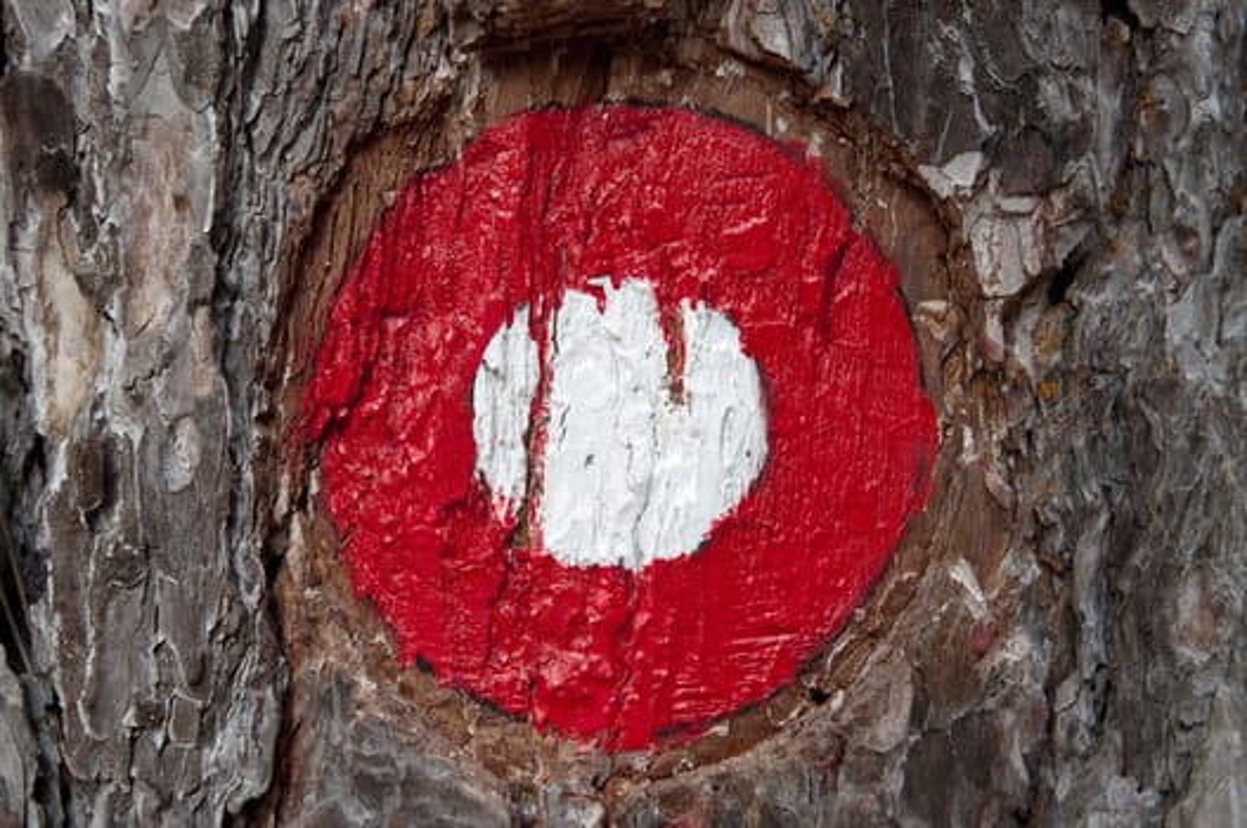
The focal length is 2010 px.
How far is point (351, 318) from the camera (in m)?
0.354
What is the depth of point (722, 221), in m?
0.355
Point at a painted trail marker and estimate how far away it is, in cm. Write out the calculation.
Position in the image: (618, 419)
Opposite edges: (599, 741), (637, 107)
Size in pixels = √((637 − 599)² + (741 − 107)²) = 635 px
Physical size ≈ 11.3 cm
Distance from the camera = focal length × physical size / size in pixels = 2010 × 11.3 / 635 = 35.8 cm
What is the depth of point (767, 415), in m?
0.358
